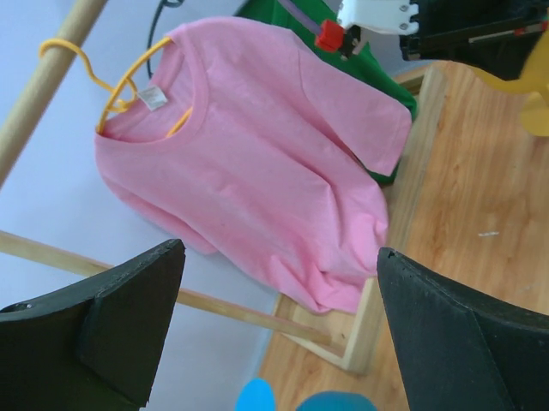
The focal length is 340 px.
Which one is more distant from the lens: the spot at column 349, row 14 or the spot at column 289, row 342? The spot at column 289, row 342.
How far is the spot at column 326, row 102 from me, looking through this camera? 0.429 m.
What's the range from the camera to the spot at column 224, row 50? 0.390 m.
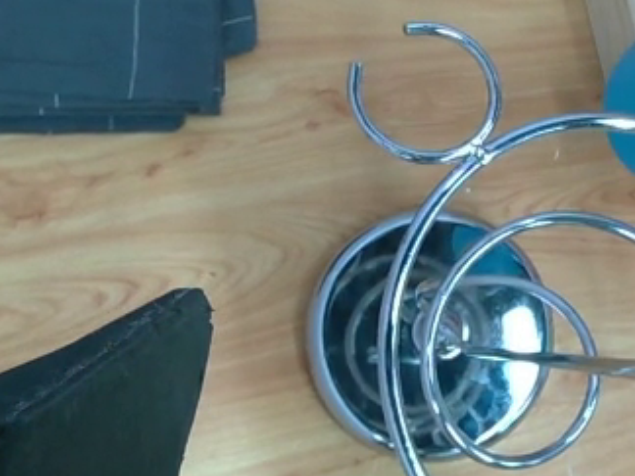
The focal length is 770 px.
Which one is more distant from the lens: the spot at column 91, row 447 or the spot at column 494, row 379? The spot at column 494, row 379.
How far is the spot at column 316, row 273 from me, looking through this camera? 0.456 m.
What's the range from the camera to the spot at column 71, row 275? 0.447 m.
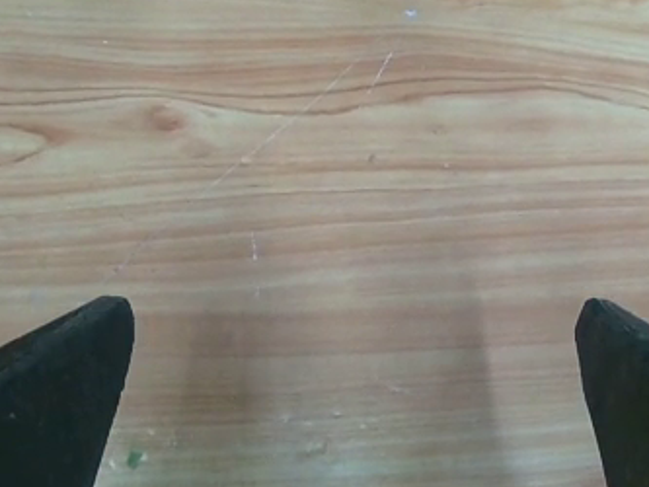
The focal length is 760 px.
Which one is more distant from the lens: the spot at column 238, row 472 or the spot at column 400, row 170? The spot at column 400, row 170.
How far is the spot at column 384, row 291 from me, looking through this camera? 0.205 m.
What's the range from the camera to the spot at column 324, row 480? 0.188 m.
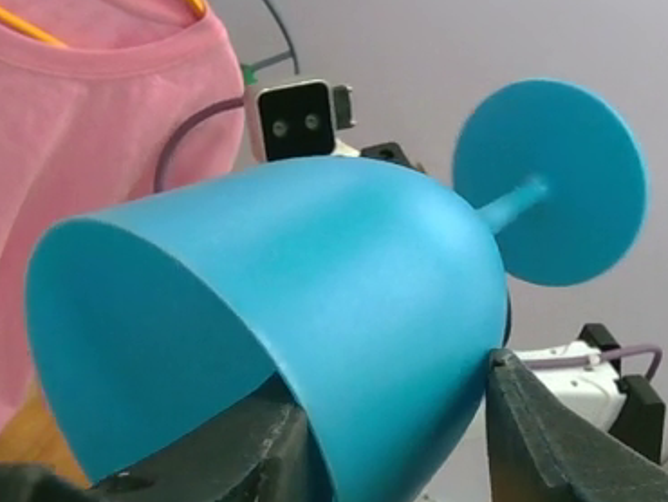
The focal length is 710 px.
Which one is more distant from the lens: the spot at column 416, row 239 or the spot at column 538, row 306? The spot at column 538, row 306.
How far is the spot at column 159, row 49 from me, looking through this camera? 0.480 m.
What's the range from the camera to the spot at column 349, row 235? 0.128 m.
